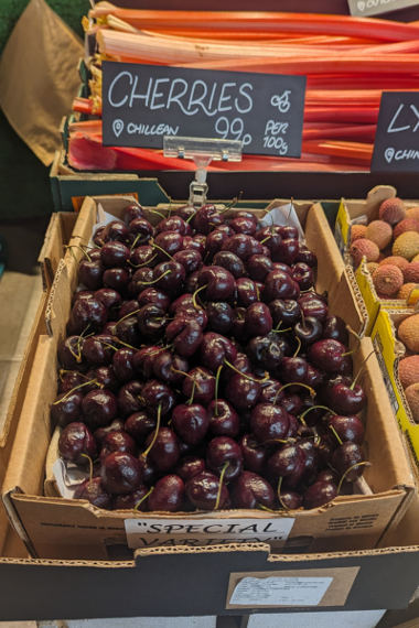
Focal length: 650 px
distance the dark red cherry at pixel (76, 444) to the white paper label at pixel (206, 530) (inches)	4.5
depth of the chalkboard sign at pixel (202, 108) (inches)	25.7
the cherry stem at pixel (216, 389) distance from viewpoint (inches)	17.6
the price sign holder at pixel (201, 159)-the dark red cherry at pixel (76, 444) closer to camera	dark red cherry
